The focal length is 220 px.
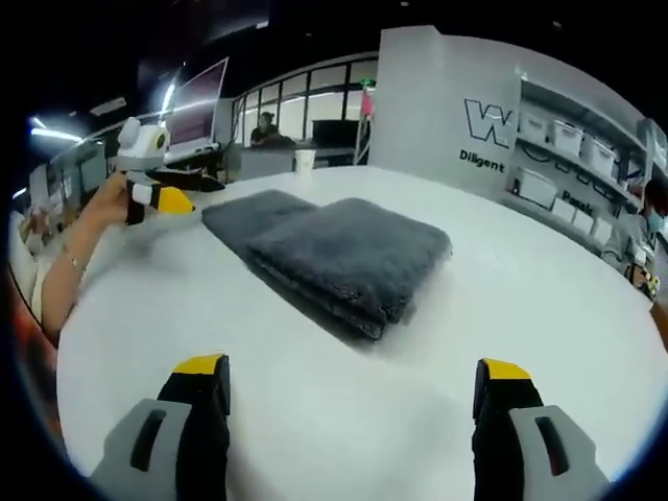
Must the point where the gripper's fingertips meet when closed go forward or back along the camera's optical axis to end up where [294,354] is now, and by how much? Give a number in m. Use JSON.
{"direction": "forward", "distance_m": 0.022}

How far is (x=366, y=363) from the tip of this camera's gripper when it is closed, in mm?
29

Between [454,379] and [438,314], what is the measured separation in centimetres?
7.2

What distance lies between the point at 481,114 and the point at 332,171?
2.155 metres

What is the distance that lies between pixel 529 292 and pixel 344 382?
280mm

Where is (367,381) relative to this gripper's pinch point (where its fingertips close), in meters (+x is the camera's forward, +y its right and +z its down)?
(0.007, 0.005, 0.028)

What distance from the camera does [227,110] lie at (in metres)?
4.245

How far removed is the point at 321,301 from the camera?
0.169 metres

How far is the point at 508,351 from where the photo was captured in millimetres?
150

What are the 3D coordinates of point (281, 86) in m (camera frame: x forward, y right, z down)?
(3.870, -1.479, -4.104)

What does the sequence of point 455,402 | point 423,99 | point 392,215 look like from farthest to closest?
1. point 423,99
2. point 392,215
3. point 455,402

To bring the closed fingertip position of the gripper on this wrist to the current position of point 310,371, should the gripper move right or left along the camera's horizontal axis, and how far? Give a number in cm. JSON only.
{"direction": "left", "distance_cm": 3.5}

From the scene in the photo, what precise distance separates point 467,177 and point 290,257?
100.52 inches

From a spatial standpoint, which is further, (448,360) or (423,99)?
(423,99)

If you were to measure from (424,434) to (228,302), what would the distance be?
7.64 inches

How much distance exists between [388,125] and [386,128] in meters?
0.050

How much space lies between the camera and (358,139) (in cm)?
244.2

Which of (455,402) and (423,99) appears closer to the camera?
(455,402)

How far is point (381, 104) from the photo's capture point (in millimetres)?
2222

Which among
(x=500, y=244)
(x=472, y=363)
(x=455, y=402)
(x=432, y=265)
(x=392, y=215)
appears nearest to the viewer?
(x=455, y=402)

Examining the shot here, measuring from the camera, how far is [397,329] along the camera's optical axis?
0.178m

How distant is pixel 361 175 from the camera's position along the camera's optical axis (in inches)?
30.88

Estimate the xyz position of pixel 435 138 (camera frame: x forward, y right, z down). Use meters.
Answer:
(2.116, 1.058, -1.403)

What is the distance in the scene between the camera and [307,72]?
332.2 cm

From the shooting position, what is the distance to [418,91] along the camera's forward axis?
6.360ft

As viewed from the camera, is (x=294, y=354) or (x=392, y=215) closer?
(x=294, y=354)

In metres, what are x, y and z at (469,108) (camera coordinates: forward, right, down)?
(1.722, 1.383, -1.680)
